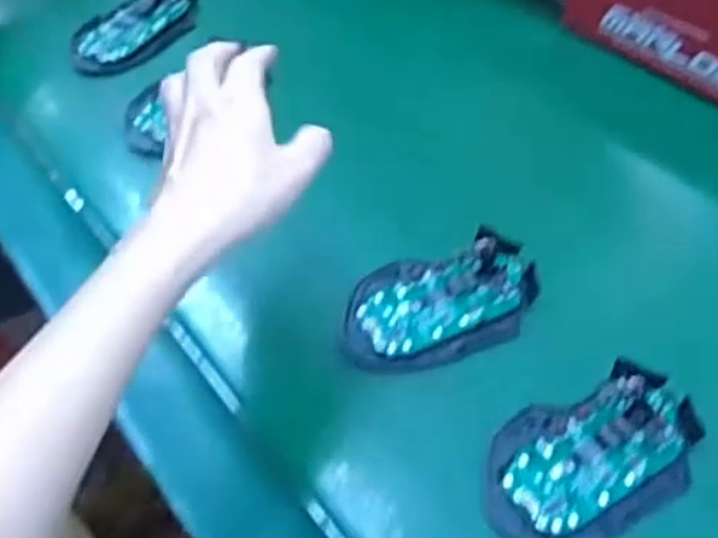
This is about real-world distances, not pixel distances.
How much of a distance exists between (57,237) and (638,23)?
16.82 inches

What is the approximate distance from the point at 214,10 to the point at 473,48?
0.21 m

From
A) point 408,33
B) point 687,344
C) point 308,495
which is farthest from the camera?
point 408,33

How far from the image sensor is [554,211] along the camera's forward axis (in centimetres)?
63.0

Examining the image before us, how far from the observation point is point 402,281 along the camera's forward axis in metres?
0.50

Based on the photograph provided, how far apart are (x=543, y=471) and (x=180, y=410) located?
0.648 feet

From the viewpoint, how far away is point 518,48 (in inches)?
25.87

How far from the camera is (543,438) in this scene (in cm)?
43.1

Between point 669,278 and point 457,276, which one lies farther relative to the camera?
point 669,278

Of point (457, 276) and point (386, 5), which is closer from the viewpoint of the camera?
point (457, 276)

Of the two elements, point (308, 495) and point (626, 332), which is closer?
point (308, 495)

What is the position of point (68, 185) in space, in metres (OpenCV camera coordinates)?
(-0.197, -0.057, 0.584)

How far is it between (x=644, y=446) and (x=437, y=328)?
0.13m

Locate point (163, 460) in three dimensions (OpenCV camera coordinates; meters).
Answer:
(-0.102, 0.100, 0.449)

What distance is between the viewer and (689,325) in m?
0.59

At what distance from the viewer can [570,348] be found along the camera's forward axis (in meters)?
0.62

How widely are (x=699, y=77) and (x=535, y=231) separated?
0.16 m

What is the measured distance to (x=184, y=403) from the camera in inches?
18.69

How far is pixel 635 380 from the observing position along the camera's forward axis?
0.44 m

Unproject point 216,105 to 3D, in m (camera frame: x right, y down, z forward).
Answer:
(-0.068, -0.078, 0.409)

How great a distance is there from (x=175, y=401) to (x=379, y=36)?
1.132ft

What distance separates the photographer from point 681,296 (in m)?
0.59

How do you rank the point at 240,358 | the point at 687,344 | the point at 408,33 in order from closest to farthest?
the point at 240,358
the point at 687,344
the point at 408,33
